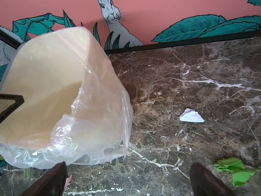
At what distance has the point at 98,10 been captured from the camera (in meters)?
0.42

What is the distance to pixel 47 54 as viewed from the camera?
0.29m

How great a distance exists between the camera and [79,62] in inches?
12.29

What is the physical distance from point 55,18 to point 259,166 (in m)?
0.74

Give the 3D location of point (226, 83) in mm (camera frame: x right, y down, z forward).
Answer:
(277, -40, 367)

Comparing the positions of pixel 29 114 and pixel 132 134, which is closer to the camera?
pixel 29 114

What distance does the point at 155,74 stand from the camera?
0.45 meters

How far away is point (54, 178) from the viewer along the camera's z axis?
2.95 inches

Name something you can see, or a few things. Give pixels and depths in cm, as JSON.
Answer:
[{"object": "white scrap", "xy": [192, 115], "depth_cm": 35.8}]

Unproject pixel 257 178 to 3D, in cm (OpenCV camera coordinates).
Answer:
(28.9, 16.9, 28.7)

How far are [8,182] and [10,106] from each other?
0.49 meters

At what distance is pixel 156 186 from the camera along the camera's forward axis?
0.34m

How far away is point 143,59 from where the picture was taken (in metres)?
0.48

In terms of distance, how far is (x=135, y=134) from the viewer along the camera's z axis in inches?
15.82

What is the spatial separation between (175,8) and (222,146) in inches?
15.24

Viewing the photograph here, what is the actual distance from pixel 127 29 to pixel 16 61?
1.159 feet

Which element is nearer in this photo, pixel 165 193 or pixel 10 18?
pixel 165 193

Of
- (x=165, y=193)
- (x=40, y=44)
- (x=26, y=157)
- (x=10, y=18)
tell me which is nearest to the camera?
(x=26, y=157)
